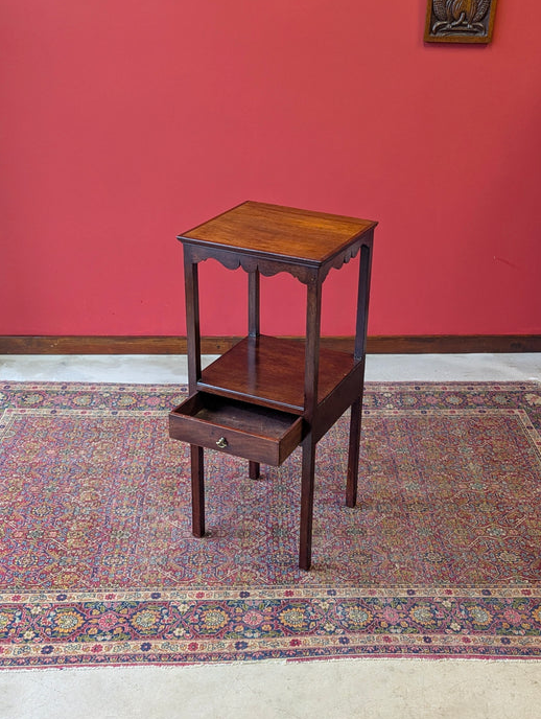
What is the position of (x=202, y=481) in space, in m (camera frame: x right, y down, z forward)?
(-0.20, 0.36, 2.33)

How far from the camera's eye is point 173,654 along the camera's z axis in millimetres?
1999

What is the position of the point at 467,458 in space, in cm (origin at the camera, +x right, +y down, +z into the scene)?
(69, 35, 280)

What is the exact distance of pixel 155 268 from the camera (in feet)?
11.1

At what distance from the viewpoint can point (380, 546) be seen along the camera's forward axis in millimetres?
2378

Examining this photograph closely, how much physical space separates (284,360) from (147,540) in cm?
68

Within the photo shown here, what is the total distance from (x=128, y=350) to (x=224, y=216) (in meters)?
1.44

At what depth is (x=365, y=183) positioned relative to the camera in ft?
10.7

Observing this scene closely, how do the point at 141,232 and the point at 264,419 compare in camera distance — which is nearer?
the point at 264,419

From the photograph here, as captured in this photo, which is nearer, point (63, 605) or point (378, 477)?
point (63, 605)

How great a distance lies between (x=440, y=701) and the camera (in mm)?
1883

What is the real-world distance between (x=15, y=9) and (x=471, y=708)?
9.13 feet

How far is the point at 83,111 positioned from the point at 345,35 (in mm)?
1054

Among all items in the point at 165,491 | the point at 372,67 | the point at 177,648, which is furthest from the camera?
the point at 372,67

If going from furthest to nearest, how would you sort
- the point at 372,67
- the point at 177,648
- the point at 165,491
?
the point at 372,67 → the point at 165,491 → the point at 177,648

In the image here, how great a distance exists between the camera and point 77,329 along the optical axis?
3501mm

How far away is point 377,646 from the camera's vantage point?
2.03 metres

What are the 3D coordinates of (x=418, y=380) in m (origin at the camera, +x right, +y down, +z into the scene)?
(0.61, 0.09, 3.30)

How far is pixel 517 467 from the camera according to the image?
108 inches

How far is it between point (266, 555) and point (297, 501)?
0.28 metres

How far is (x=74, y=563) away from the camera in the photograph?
229 centimetres

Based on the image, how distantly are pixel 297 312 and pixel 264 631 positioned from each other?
168 cm
